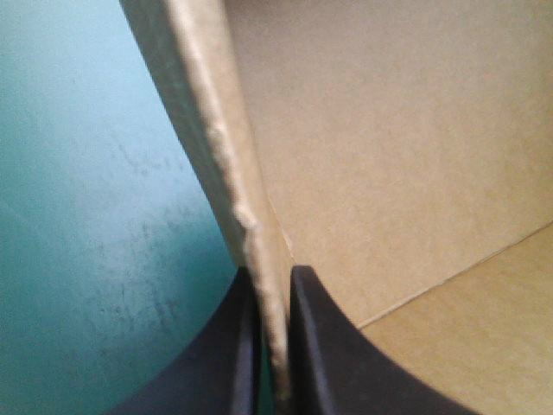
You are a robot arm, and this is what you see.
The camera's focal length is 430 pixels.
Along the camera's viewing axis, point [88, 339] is 11 inches out.
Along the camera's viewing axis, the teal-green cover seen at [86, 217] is 12 inches out.
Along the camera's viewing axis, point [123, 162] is 13 inches out.
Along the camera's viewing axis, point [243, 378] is 3 inches out.
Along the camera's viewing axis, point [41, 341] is 11 inches out.
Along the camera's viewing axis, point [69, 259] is 12 inches out.
